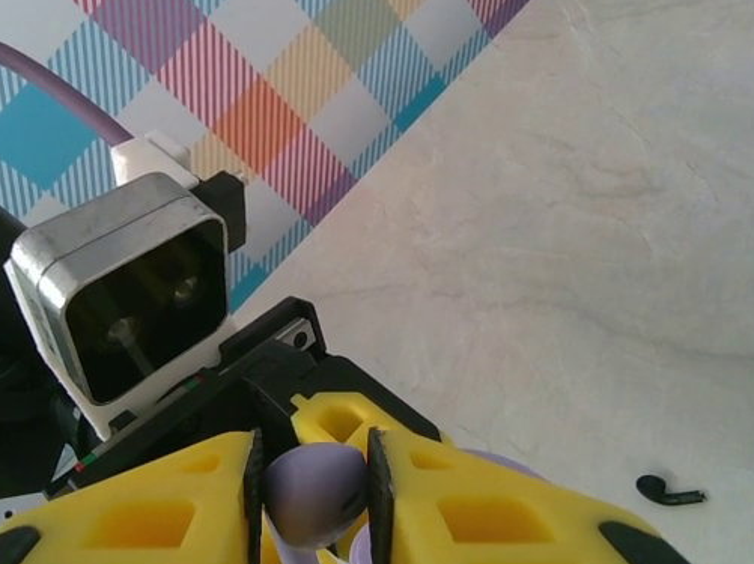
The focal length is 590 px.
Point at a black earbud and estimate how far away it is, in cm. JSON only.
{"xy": [652, 486], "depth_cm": 33.3}
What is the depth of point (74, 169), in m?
0.653
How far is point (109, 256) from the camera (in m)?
0.118
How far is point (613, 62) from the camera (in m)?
0.567
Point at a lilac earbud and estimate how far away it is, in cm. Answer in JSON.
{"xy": [315, 486], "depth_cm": 8.3}
